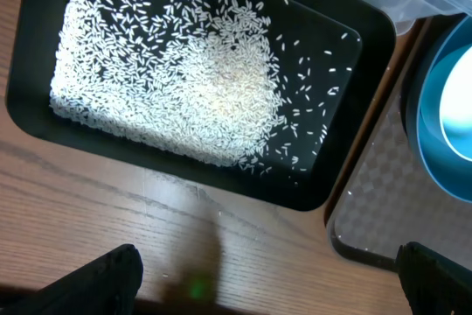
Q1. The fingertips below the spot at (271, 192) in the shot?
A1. Yes.

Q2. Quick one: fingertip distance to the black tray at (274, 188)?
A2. Close to 20.4 centimetres.

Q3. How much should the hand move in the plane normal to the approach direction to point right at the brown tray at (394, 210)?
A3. To center the brown tray at (394, 210) on the tool axis, the gripper moves 15.1 centimetres to the right and 13.1 centimetres down.

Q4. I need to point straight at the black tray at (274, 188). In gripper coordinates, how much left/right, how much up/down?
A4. Move 0.8 centimetres to the right and 8.8 centimetres down.

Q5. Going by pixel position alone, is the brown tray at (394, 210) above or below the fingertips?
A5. The brown tray at (394, 210) appears above the fingertips in the photo.

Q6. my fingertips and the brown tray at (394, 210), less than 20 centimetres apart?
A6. No.

